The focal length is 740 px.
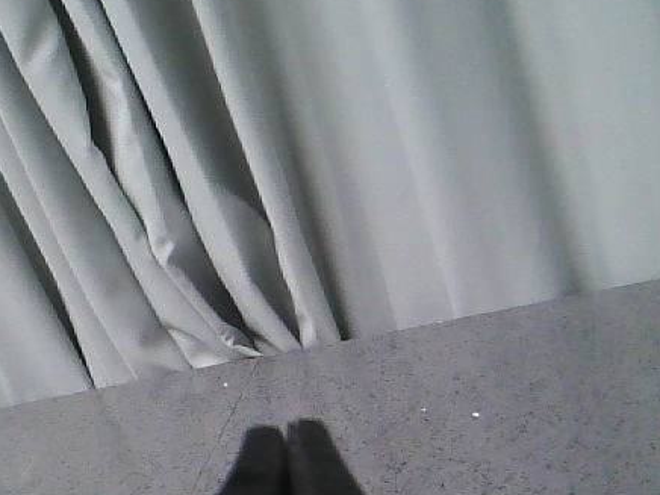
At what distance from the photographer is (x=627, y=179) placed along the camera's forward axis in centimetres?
62.8

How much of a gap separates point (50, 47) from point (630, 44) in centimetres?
48.3

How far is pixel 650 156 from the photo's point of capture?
0.616 metres

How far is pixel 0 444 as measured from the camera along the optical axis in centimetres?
73.5

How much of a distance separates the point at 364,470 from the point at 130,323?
338 mm

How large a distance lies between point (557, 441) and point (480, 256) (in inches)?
8.70

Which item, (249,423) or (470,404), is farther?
(249,423)

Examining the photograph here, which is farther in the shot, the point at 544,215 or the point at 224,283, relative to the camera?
the point at 224,283

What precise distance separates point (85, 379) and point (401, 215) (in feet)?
1.295

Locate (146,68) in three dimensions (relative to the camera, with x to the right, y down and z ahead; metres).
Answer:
(-0.158, -0.153, 0.639)

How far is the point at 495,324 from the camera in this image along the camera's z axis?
2.164 feet

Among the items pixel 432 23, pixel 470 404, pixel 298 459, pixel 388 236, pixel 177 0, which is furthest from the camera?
pixel 388 236

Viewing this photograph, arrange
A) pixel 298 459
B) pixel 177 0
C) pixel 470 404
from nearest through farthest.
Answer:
1. pixel 298 459
2. pixel 470 404
3. pixel 177 0

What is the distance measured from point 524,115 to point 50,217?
0.445 metres

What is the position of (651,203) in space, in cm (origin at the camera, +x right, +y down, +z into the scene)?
(26.4, -3.6, 63.0)

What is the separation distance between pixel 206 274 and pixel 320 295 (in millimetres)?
113

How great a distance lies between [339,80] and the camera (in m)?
0.668

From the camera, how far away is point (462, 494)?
46.1 centimetres

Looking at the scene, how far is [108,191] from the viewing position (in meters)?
0.682

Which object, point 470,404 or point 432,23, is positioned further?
point 432,23

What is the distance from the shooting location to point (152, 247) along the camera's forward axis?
27.35 inches

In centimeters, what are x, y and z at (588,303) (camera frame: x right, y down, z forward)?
(21.9, 4.8, 64.4)

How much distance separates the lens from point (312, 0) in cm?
65.1
